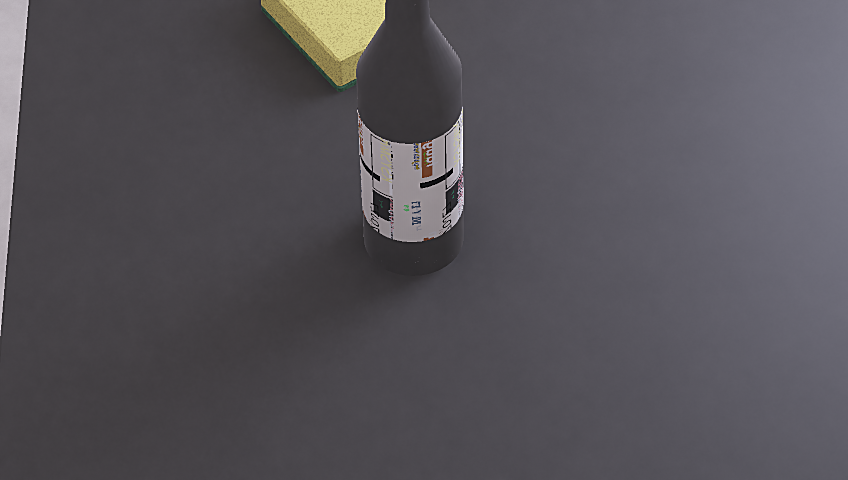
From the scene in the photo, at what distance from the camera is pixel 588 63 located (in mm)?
2568

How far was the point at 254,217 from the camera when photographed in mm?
2471

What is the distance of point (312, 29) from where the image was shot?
254.4 centimetres

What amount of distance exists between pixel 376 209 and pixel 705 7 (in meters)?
0.378

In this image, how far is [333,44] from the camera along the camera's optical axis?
253.3 cm

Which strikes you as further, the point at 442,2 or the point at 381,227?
the point at 442,2

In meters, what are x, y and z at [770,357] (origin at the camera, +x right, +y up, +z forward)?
(0.255, -0.086, 2.377)

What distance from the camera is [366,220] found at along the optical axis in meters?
2.417

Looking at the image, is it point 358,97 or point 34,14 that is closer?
point 358,97

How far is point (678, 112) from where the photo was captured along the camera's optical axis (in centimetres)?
253.3

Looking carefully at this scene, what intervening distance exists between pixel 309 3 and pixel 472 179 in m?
0.203

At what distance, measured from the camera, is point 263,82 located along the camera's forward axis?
2.560 meters

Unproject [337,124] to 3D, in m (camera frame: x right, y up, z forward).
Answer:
(-0.068, 0.090, 2.531)

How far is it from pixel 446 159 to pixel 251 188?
20.9cm

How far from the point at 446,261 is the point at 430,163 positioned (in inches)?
4.74

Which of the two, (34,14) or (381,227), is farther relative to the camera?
(34,14)

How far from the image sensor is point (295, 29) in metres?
2.566

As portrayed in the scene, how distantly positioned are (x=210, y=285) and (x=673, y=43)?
434mm

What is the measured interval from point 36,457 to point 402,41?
40.2cm

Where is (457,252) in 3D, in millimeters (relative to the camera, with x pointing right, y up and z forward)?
(25, -9, 2442)

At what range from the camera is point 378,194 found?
93.42 inches
